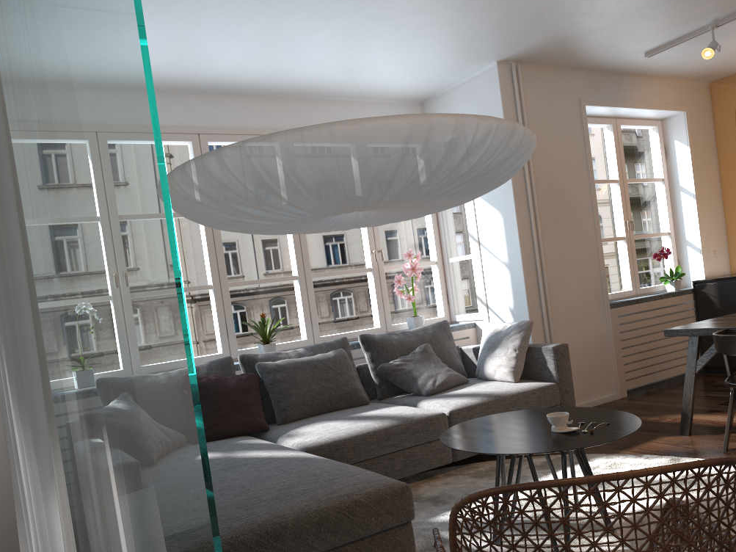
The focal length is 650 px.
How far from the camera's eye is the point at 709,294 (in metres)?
6.00

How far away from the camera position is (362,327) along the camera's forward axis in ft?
177

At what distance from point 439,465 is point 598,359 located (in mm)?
2272

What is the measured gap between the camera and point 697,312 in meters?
6.11

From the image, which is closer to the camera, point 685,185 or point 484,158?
point 484,158

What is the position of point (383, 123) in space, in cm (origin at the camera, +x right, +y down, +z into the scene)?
(4, -44, 193)

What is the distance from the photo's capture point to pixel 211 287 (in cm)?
470

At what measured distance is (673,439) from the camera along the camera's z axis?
4.00m

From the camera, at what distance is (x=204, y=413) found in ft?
12.2

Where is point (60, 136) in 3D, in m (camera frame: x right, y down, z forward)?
(-0.62, -0.28, 1.33)

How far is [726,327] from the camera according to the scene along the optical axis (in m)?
3.82

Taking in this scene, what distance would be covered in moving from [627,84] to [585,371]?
8.53 ft

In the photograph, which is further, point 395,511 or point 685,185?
point 685,185

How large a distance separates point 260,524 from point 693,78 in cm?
605

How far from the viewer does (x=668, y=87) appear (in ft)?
20.4

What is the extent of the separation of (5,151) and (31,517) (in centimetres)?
93

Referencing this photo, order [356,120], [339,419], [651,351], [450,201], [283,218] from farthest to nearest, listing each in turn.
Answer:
[651,351] > [339,419] > [450,201] > [283,218] > [356,120]

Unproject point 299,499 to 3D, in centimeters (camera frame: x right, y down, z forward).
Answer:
(-25, 82, 233)

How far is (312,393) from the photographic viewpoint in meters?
4.06

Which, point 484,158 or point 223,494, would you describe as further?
point 223,494

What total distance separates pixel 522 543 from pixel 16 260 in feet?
7.18

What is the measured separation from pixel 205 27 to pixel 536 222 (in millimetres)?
2791

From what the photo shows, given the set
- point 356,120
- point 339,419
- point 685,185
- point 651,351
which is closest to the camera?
point 356,120
